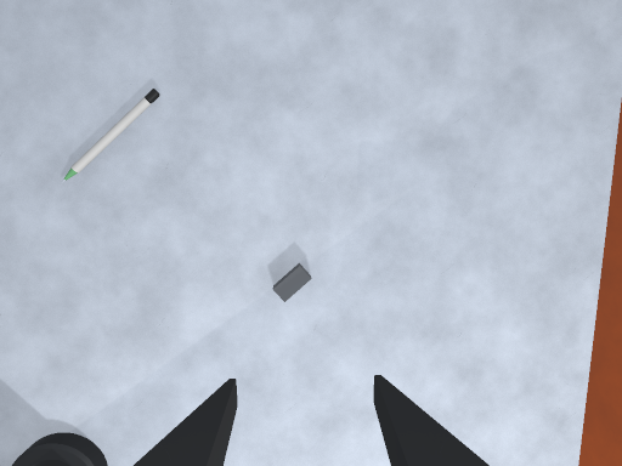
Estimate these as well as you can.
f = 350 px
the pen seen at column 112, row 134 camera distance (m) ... 0.334
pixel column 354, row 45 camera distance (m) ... 0.348
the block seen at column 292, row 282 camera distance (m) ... 0.344
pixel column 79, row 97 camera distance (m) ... 0.337
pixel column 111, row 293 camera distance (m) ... 0.352
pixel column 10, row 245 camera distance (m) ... 0.343
